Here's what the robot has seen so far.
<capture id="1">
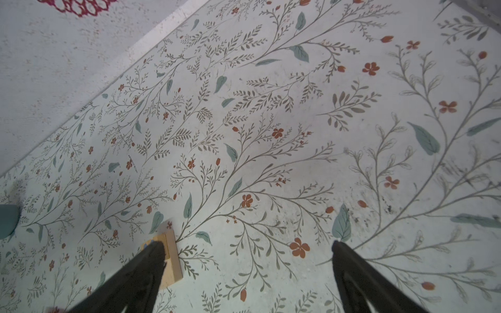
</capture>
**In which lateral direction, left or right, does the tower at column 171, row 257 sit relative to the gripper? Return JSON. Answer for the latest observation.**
{"answer": "left"}

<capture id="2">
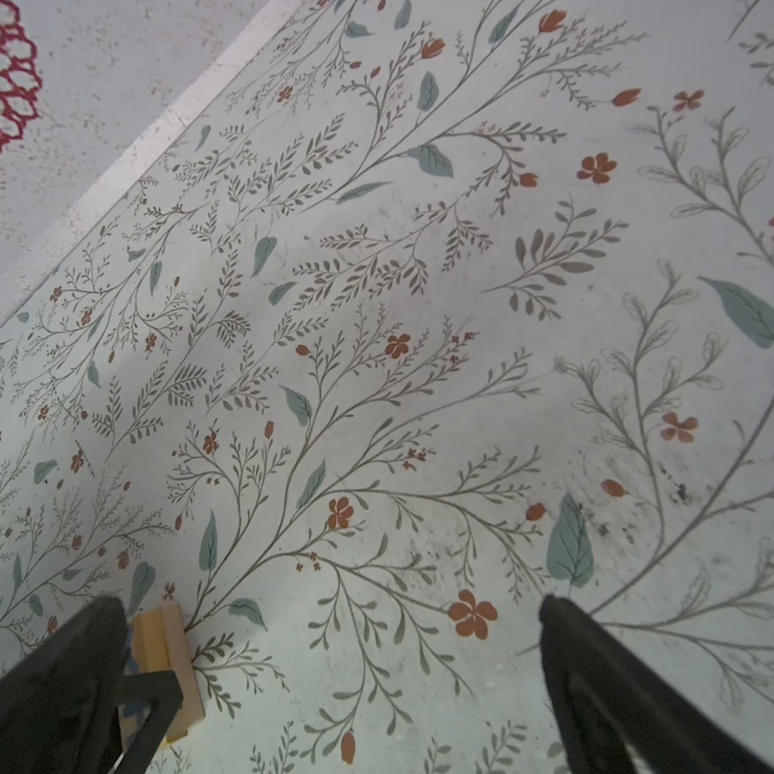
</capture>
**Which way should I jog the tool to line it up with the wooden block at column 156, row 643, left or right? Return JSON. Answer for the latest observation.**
{"answer": "left"}

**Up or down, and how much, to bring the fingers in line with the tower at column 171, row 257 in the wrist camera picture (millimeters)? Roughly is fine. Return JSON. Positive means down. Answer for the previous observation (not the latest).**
{"down_mm": 127}

